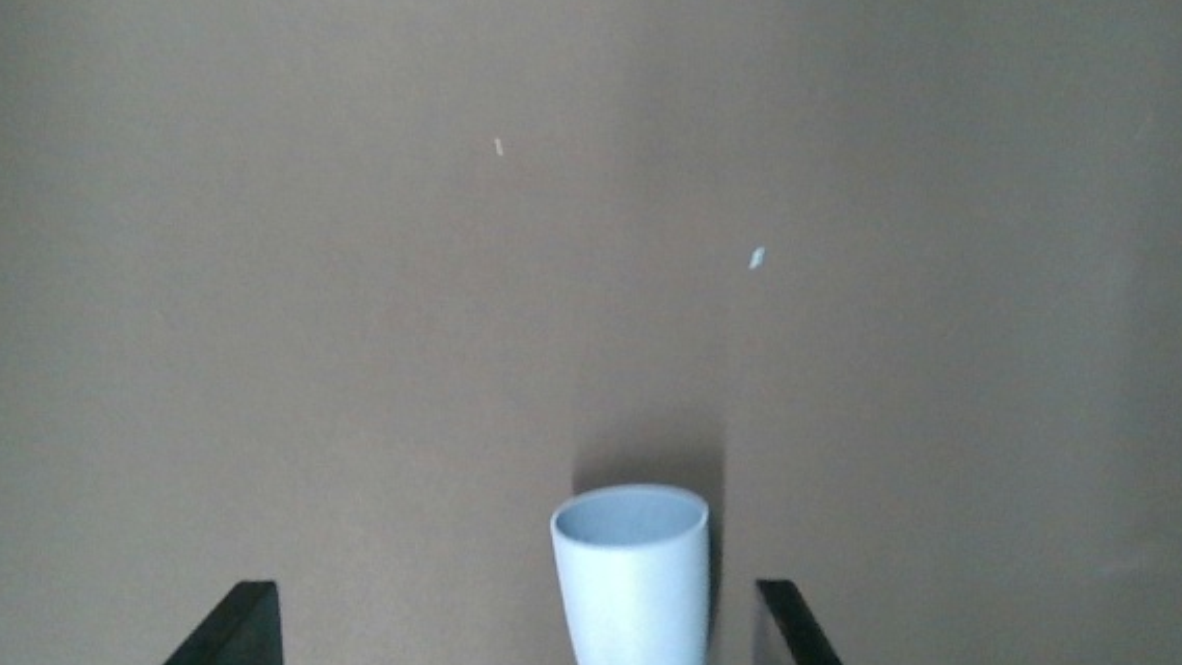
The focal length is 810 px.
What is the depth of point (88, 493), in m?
0.438
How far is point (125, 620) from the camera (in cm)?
44.0
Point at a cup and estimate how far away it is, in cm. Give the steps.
Pixel: (630, 624)
Edge pixels: (566, 612), (709, 609)
Size in pixels = √((709 − 566)² + (612 − 609)²) = 143 px
Real size ≈ 7.3 cm
Distance = focal length × real size / size in pixels = 810 × 7.3 / 143 = 41.3 cm
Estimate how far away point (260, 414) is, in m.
0.437
